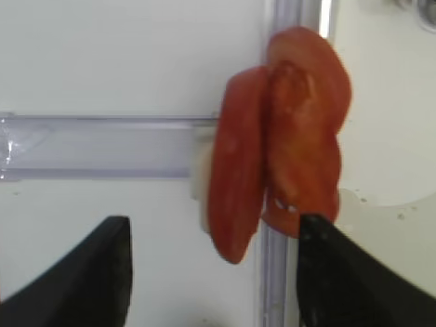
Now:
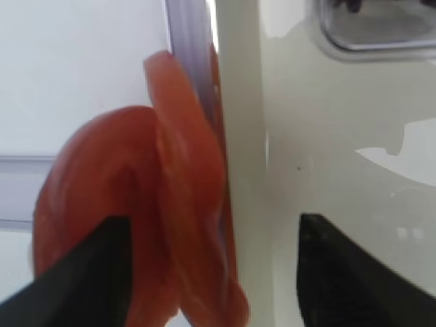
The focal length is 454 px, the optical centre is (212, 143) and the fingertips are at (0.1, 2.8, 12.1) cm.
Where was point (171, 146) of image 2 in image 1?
[309, 87]
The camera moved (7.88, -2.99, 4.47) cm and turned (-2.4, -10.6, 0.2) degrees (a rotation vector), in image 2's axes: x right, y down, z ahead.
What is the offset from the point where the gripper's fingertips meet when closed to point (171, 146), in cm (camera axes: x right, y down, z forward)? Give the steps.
Match in image 1: (309, 87)
Lens distortion: small
Corrected for the turn = (309, 87) rotated by (2.4, 10.6, -0.2) degrees = (402, 63)
Shift in x = 402 - 171 = 231 px
Pixels from centre = 402 - 212 = 190 px
Depth = (focal length · move right - pixels from centre · move ahead) / shift = (454 · 7.88 - 190 · 4.47) / 231 = (3577.52 - 849.3) / 231 = 2728.22 / 231 = 11.8 cm
Right of the camera = (x - centre x) · depth / focal length = (171 - 212) · 11.8 / 454 = -1.1 cm
Down from the camera = (y - centre y) · depth / focal length = (146 - 143) · 11.8 / 454 = 0.1 cm
Offset = (right, down, depth) - fingertips = (-1.1, 0.1, 11.8) - (0.1, 2.8, 12.1) = (-1.2, -2.7, -0.3) cm
Would the fingertips close on that exact spot? no
